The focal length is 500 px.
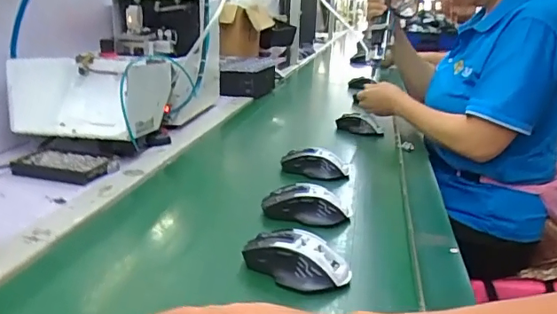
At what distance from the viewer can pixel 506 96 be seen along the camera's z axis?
870 millimetres

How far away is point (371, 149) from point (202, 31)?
47.1 centimetres

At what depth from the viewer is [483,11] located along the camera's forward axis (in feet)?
3.271

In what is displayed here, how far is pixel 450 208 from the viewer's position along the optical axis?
3.377ft

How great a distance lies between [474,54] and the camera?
3.213ft

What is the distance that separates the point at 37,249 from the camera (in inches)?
22.20

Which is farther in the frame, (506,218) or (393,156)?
(393,156)

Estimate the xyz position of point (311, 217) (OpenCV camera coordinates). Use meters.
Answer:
(0.043, 0.078, 0.644)

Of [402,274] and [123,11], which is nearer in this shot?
[402,274]

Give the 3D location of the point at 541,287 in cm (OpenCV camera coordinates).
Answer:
(55.3, 27.5, 105.5)

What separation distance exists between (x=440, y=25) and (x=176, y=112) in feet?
6.712

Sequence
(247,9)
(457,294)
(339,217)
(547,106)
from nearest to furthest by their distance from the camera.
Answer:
(457,294), (339,217), (547,106), (247,9)

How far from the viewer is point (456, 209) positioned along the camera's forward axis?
1.023m

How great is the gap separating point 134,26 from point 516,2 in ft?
2.649

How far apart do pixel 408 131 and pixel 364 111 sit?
0.413ft

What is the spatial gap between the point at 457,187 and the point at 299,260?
63.2 centimetres

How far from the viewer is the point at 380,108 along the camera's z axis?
111.8 cm

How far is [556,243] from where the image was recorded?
1065 millimetres

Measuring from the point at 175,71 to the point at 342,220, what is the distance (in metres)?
0.516

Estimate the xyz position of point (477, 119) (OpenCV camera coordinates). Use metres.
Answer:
(0.361, -0.068, 0.911)

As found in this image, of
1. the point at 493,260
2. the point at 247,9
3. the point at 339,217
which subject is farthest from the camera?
the point at 247,9

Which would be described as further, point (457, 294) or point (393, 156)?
point (393, 156)

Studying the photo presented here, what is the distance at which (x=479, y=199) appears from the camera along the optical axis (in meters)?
0.996
